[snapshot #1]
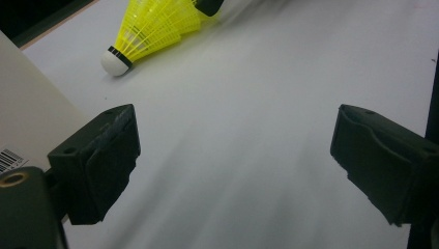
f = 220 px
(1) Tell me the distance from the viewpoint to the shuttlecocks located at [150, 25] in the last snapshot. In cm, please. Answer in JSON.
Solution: {"estimate_cm": 23.0}
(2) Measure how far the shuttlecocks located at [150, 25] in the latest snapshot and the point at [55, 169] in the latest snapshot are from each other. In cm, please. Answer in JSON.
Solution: {"estimate_cm": 20.3}
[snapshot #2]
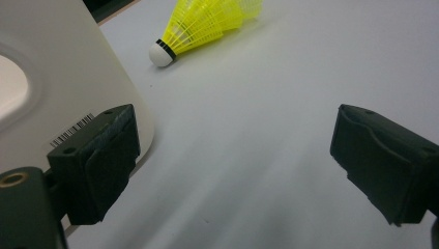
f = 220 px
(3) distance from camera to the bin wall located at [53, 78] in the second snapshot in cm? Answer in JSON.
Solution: {"estimate_cm": 12.2}
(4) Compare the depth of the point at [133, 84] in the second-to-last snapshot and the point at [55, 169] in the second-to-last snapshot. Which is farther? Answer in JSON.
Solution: {"estimate": "point at [133, 84] in the second-to-last snapshot"}
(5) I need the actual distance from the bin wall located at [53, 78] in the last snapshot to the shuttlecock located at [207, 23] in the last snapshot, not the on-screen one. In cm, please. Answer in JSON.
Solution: {"estimate_cm": 17.6}
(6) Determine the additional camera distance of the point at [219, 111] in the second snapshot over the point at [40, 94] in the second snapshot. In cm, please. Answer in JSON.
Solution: {"estimate_cm": 6.9}
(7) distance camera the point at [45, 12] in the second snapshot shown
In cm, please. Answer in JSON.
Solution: {"estimate_cm": 11.5}
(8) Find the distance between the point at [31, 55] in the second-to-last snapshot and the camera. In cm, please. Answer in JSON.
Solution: {"estimate_cm": 33.8}
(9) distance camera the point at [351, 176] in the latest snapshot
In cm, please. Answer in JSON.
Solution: {"estimate_cm": 8.5}
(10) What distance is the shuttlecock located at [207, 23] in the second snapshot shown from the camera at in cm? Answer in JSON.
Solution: {"estimate_cm": 25.3}
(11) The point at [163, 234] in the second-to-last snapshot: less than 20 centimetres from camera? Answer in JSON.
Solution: {"estimate": true}
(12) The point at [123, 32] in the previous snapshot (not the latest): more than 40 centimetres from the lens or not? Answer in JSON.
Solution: {"estimate": false}
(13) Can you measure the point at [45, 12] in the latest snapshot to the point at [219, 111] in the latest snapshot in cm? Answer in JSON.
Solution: {"estimate_cm": 12.5}
